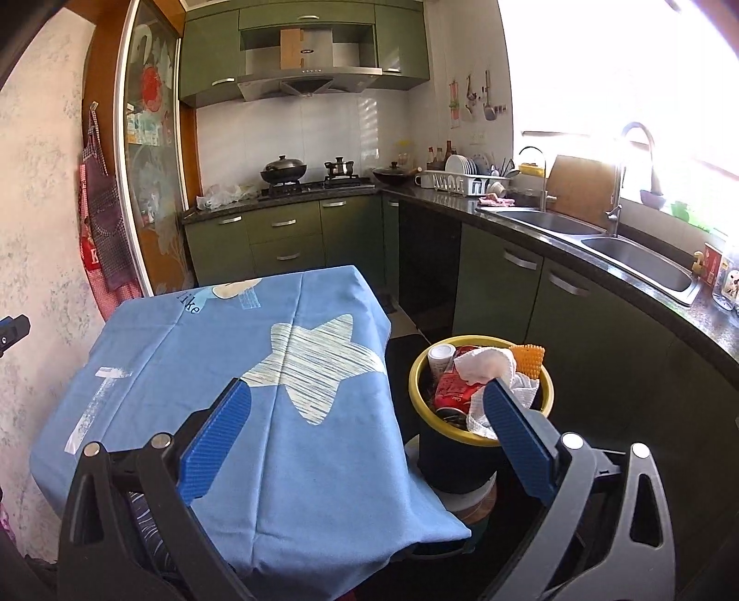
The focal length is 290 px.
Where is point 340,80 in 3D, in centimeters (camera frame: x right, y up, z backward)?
(-17.5, 149.0, -147.9)

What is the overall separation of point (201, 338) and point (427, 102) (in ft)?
6.878

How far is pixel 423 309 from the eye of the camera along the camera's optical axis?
145.0cm

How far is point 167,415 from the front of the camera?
28.4cm

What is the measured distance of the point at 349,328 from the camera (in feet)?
1.496

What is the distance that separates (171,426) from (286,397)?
0.162m

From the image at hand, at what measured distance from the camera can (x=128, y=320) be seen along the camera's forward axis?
48.6 cm

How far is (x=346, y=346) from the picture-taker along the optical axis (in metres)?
0.418

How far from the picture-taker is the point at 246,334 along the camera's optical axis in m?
0.451

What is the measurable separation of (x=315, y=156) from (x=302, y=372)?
199.5 centimetres

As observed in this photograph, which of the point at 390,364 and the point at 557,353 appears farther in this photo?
the point at 390,364

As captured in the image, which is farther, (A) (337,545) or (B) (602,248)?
(B) (602,248)

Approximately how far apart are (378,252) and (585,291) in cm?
145.5

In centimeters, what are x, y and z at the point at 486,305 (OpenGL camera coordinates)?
(40.7, -1.1, -90.9)

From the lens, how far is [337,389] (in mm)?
338

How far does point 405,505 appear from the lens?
0.203m

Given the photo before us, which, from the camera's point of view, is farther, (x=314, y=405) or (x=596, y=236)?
(x=596, y=236)

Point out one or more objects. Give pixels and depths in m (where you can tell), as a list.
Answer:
- white cup [439,357]: 0.429 m
- double sink [637,258]
- red can [450,391]: 0.355 m
